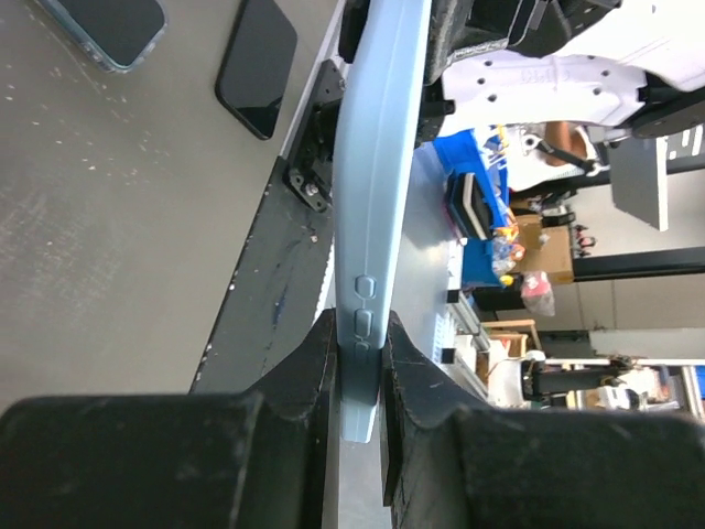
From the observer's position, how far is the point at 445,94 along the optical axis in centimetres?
40.4

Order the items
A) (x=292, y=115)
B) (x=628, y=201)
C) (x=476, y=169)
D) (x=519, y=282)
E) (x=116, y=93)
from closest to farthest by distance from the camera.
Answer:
(x=116, y=93) < (x=292, y=115) < (x=476, y=169) < (x=628, y=201) < (x=519, y=282)

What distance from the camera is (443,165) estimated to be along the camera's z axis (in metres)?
0.90

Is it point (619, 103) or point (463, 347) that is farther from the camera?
point (463, 347)

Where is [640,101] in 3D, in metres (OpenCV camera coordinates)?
(0.265, -0.153, 0.399)

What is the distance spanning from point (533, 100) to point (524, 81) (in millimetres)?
20

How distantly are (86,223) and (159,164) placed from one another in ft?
0.24

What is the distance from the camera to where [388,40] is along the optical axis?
70 mm

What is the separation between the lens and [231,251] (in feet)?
1.21

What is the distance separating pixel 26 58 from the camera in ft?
0.79

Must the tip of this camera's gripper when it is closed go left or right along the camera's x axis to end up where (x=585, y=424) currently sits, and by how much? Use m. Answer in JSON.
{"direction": "right", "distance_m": 0.016}

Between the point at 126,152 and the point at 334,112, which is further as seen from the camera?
the point at 334,112

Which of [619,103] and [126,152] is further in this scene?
[619,103]

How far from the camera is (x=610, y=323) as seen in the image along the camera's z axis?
13.982 feet

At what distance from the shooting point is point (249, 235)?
0.39 m

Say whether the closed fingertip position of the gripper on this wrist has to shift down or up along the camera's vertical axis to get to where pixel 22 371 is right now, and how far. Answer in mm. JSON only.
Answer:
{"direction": "down", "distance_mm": 37}

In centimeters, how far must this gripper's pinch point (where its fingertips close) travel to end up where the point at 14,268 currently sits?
19.9

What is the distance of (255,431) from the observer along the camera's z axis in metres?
0.04

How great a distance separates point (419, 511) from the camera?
0.06 metres

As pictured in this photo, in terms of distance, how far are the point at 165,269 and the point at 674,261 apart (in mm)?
4549

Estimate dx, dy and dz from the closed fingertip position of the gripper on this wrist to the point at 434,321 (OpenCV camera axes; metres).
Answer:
(0.137, 0.082, 0.631)

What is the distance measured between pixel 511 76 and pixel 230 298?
12.88 inches

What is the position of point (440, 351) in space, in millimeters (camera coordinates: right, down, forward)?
(151, 159, 796)

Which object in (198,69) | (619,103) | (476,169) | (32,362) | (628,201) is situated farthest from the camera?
(628,201)

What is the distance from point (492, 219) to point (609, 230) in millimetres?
4002

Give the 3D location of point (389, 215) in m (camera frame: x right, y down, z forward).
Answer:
(0.005, -0.009, 0.074)

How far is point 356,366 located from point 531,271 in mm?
4206
